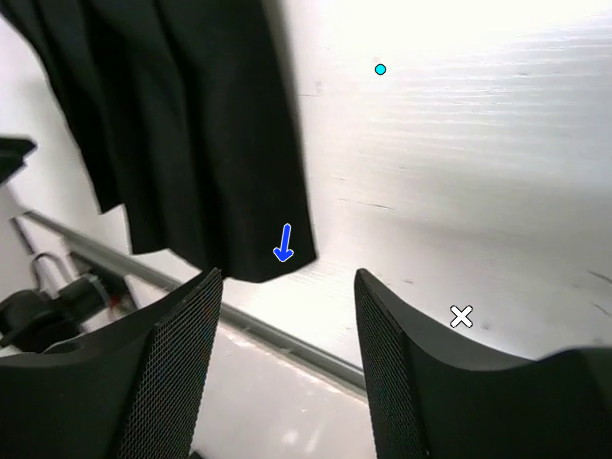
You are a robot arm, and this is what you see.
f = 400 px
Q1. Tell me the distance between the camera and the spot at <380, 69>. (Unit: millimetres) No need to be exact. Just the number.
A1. 192

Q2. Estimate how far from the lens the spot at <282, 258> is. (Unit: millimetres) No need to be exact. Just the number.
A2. 282

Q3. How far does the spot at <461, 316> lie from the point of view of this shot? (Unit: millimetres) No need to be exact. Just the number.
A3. 236

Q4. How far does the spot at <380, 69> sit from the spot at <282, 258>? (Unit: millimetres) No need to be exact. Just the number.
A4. 144

